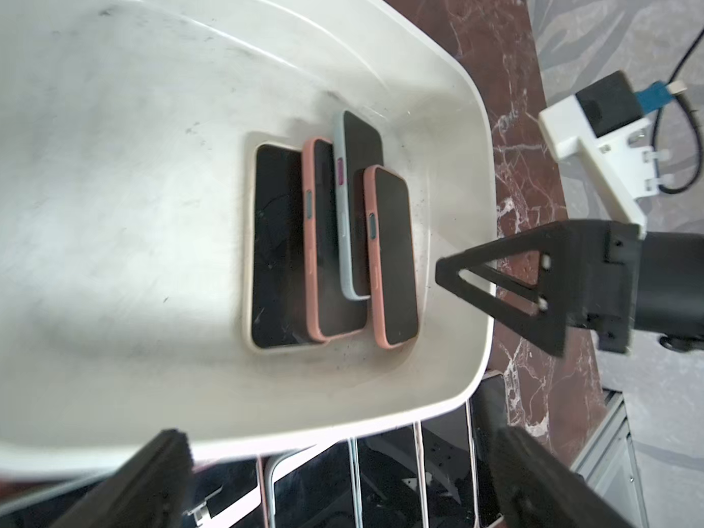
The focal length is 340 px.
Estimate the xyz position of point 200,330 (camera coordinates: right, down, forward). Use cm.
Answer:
(-10.4, 4.3, 23.4)

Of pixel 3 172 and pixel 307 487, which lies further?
pixel 307 487

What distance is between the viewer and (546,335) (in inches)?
7.29

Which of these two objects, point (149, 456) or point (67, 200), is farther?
point (67, 200)

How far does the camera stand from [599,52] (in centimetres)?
56.7

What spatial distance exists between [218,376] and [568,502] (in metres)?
0.21

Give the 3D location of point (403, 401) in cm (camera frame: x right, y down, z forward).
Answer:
(3.8, 9.5, 25.7)

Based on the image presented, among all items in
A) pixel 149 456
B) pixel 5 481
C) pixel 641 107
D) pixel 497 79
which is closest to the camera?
pixel 149 456

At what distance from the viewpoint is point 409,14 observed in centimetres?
39.0

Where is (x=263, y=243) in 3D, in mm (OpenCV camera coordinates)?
(-66, -15, 255)

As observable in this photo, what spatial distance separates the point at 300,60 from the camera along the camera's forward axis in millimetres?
284

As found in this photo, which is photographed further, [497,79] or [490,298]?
[497,79]

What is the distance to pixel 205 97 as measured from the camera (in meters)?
0.24

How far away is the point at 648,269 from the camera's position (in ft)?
0.63

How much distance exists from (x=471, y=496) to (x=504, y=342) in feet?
0.57

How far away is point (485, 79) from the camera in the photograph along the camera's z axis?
18.76 inches

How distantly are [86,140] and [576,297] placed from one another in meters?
0.29

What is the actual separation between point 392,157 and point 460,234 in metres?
0.10

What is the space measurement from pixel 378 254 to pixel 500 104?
0.35m

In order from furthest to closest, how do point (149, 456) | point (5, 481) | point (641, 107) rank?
point (641, 107) > point (5, 481) > point (149, 456)

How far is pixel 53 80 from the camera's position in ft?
0.63

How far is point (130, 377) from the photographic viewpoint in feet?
0.66

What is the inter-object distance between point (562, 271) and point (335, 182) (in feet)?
0.56
